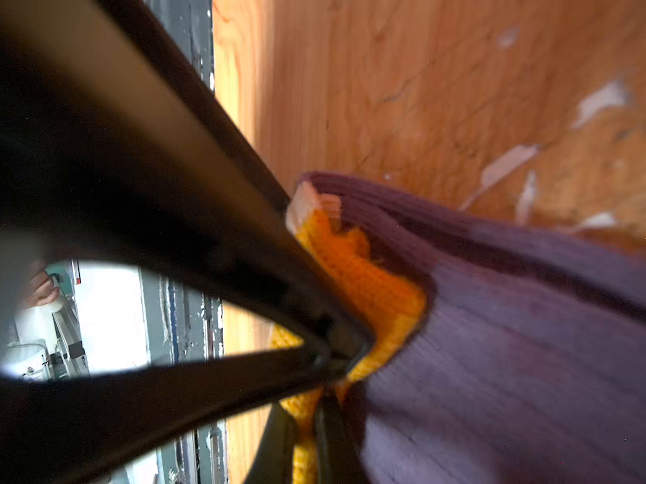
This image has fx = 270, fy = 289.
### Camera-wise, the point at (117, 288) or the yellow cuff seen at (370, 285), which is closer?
yellow cuff seen at (370, 285)

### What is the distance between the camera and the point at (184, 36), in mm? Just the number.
125

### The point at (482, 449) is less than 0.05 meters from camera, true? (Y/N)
N

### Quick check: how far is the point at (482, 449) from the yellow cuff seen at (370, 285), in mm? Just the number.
47

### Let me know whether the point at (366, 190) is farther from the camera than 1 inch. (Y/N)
Y

